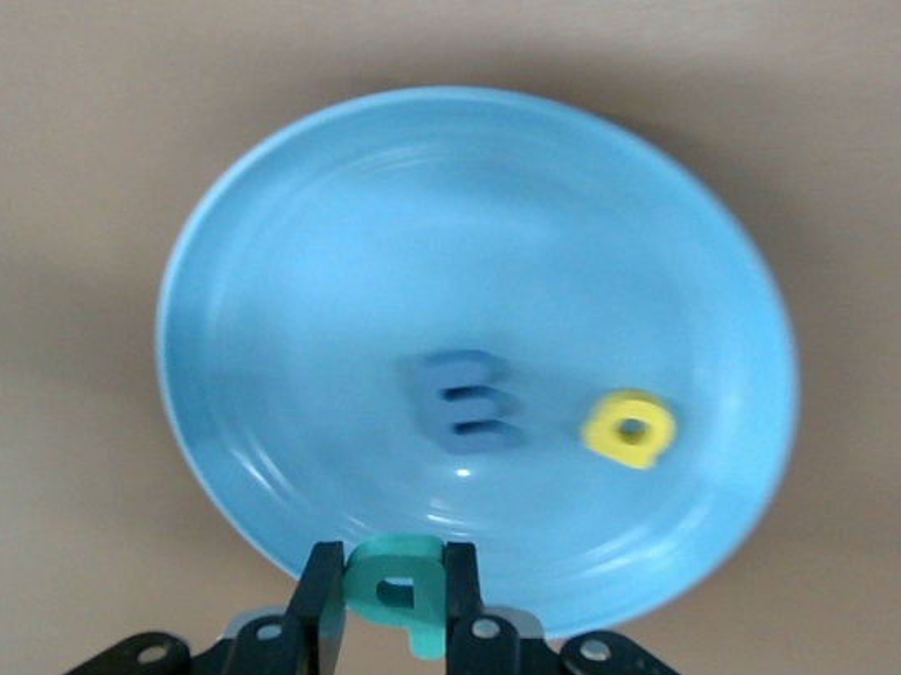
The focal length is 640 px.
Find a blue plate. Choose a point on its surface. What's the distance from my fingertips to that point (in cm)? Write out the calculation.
Where the fingertips would meet: pixel (392, 579), depth ≈ 16.4 cm
Blue plate: pixel (393, 233), depth ≈ 19.9 cm
Ahead = object depth − fingertip depth = 19.9 − 16.4 = 3.5 cm
Right of the fingertips ≈ -0.2 cm
Down from the fingertips ≈ -9.4 cm
Straight-line distance = √(ahead² + right² + down²) = √(3.5² + (-0.2)² + (-9.4)²) = 10.0 cm
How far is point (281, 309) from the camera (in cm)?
21.4
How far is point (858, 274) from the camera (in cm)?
18.6
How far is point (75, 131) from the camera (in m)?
0.208
